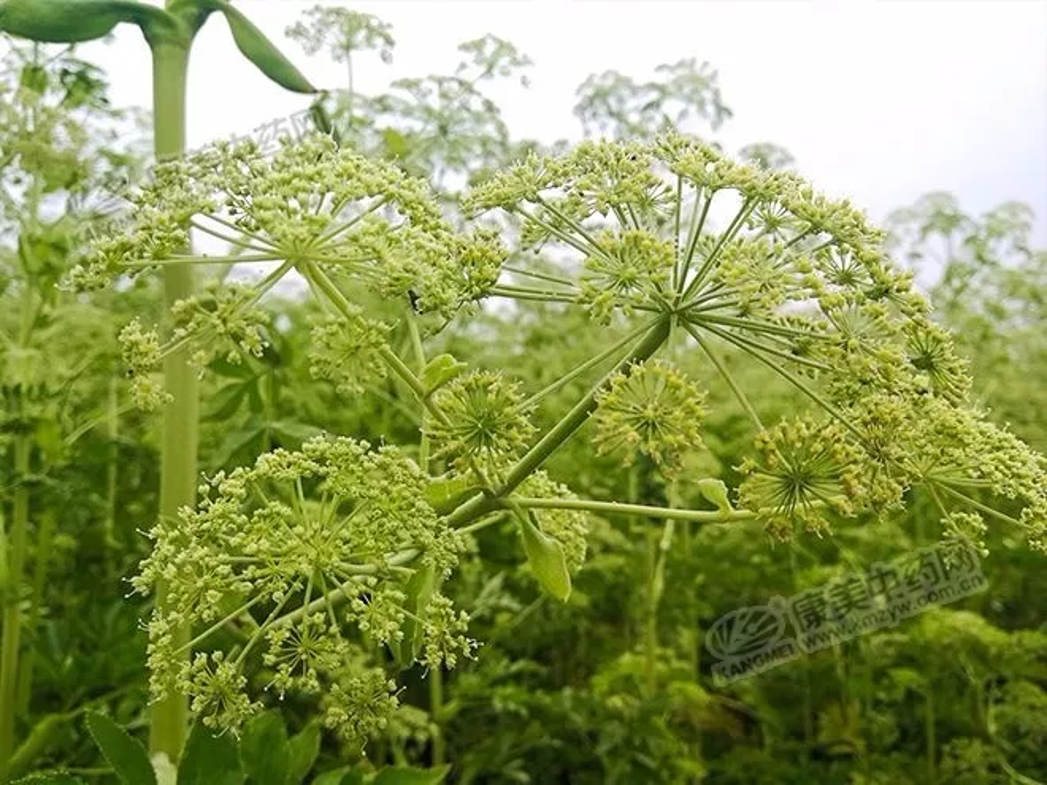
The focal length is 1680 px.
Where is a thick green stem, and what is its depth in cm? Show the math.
Position in the image: (175, 378)
Endpoints: (175, 42), (175, 758)
Apparent size = 758 - 42 = 716 px
Actual size ~ 27.4 cm
Distance from the camera = focal length * actual size / apparent size = 1680 * 27.4 / 716 = 64.3 cm
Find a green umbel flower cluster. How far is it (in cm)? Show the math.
Position in the image: (303, 224)
Endpoints: (132, 205), (497, 243)
Apparent size = sqrt((497 - 132)**2 + (243 - 205)**2) = 367 px
Actual size ~ 11.3 cm
Distance from the camera = focal length * actual size / apparent size = 1680 * 11.3 / 367 = 51.7 cm
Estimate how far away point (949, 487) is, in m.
0.569
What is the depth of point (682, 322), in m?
0.532
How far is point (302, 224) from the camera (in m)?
0.503
